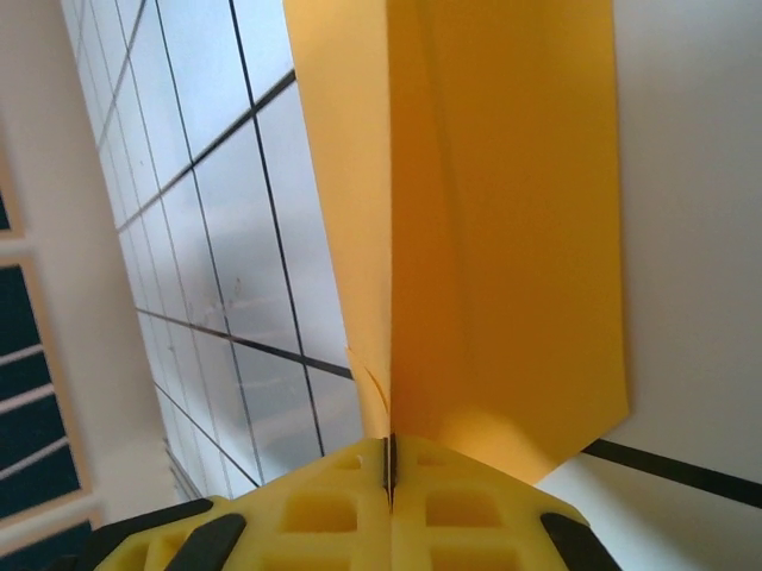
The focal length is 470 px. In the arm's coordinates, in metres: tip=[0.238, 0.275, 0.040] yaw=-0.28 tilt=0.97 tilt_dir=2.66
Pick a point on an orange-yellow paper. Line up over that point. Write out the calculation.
Orange-yellow paper: at (461, 118)
Going straight down, the gripper lands at: (446, 438)
Error right in the image ≈ -0.003 m
Error up in the image ≈ 0.066 m
Image right, in the arm's axes = (cos(yaw), sin(yaw)) = (cos(-0.28), sin(-0.28)) = (0.961, -0.276)
Image up, in the arm's axes = (-sin(yaw), cos(yaw)) = (0.276, 0.961)
Move = error right × image right + error up × image up = -0.003 × (0.961, -0.276) + 0.066 × (0.276, 0.961) = (0.015, 0.064) m
Target = tip + move = (0.238, 0.275) + (0.015, 0.064) = (0.253, 0.339) m
Distance to move = √(0.015² + 0.064²) = 0.066 m
Already lined up (within 0.02 m)? 0.066 ≥ 0.02, so no
